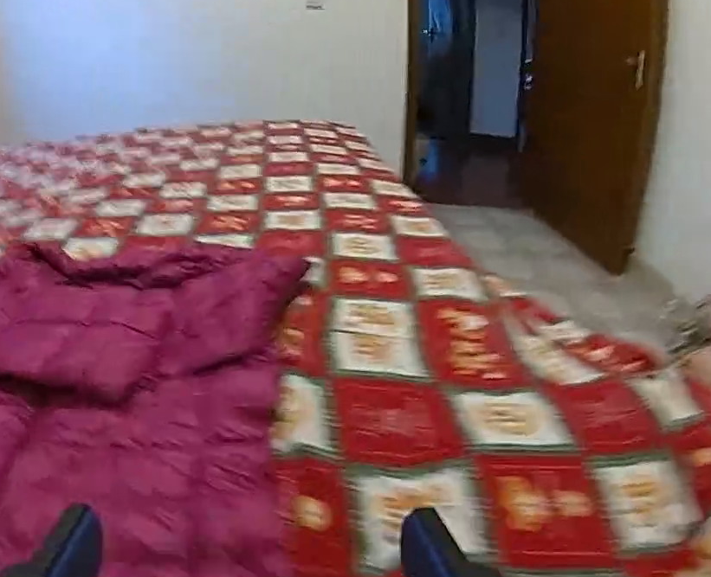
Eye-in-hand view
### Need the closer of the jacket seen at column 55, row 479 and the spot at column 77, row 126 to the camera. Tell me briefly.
Going with the jacket seen at column 55, row 479.

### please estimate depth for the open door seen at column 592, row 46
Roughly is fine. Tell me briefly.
208 cm or so.

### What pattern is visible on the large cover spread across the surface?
The cover has a checkered pattern of red and pale squares with decorative motifs inside them.

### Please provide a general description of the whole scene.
The photo shows a room with pale walls, where a magenta quilted garment lies on a patterned red and white cover. A brown door stands open at the right, leading to a darker area beyond. Two dark gripper tips are visible at the bottom edge.

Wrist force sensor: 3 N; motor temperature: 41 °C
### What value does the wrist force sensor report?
The wrist force sensor reports 3 N.

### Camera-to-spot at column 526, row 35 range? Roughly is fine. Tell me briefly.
Close to 370 cm.

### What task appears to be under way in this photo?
The task appears to be handling or folding a magenta quilted garment.

